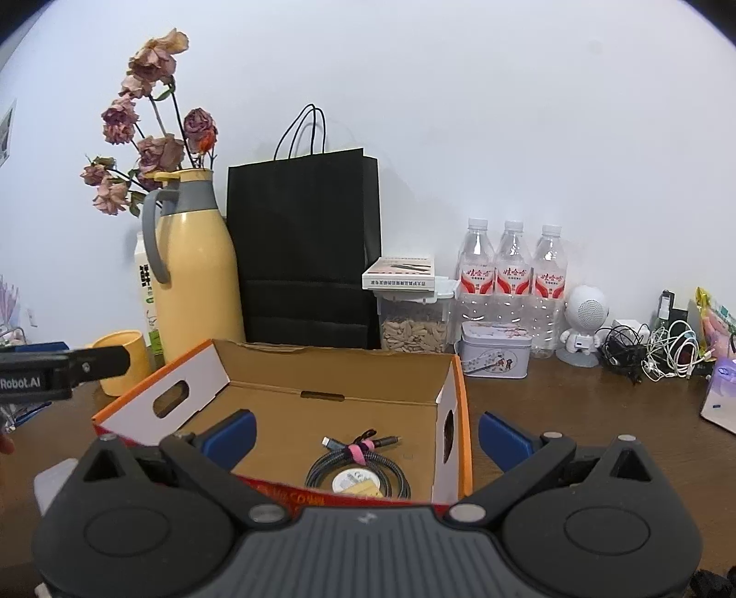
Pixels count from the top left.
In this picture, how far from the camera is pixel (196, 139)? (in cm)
41.3 cm
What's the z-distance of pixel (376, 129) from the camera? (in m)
0.522 m
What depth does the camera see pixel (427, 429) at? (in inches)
14.3 in
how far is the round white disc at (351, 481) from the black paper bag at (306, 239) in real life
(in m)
0.362 m
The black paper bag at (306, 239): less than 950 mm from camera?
yes
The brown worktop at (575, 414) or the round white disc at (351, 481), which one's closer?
the round white disc
